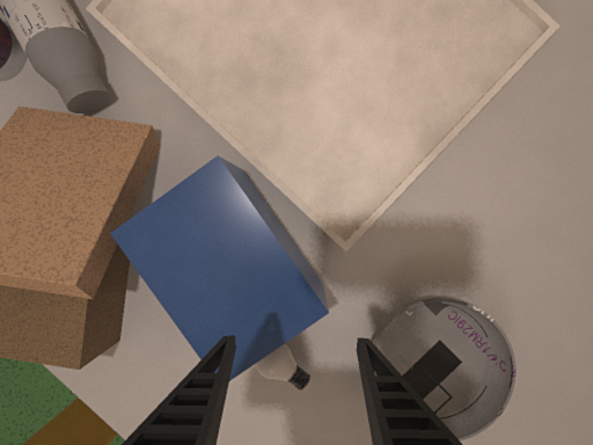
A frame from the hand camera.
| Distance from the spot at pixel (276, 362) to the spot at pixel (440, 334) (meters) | 0.13 |
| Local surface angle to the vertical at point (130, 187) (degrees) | 0 |
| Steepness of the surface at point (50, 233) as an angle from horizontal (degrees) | 34 |
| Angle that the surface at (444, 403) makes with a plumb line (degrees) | 89 |
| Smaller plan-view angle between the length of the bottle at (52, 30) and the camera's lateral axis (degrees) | 62 |
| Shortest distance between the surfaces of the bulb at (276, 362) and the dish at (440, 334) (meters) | 0.04 |
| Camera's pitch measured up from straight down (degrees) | 3 |
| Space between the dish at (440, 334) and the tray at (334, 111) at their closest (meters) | 0.06 |
